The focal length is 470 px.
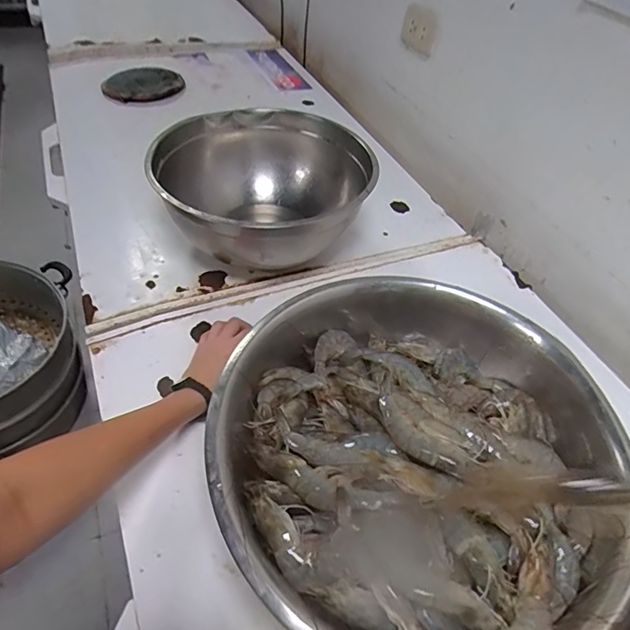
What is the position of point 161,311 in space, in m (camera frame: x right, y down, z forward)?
(-0.220, -0.005, 0.672)

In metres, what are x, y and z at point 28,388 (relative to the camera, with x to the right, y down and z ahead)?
(-0.735, 0.187, 1.206)

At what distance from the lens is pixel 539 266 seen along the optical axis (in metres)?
0.858

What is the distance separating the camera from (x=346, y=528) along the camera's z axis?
36.5 cm

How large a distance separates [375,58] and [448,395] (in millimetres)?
1166

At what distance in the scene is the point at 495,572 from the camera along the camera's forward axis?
0.347 meters

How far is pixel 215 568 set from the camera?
450mm

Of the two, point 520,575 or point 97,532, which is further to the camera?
point 97,532

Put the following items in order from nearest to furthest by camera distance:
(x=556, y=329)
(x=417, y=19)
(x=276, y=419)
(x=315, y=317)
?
(x=276, y=419), (x=315, y=317), (x=556, y=329), (x=417, y=19)

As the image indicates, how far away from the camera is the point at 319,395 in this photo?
485 millimetres

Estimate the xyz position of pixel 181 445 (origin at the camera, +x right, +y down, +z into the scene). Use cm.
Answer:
(-15.0, 14.6, 52.8)

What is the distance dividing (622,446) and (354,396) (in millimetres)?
242

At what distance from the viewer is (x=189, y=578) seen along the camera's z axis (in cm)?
44.6

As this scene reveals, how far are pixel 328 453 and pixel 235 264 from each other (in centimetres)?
39.1

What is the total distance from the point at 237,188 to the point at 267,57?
1.096m

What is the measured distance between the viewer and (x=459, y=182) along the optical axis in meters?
1.029

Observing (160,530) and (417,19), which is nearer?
(160,530)

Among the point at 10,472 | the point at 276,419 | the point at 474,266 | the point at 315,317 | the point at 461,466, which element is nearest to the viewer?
the point at 10,472

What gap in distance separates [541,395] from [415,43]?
948 mm

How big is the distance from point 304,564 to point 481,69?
0.968 m

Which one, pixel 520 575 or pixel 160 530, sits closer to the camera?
pixel 520 575

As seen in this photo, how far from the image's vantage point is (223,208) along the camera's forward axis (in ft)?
2.730

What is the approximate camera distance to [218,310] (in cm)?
67.7
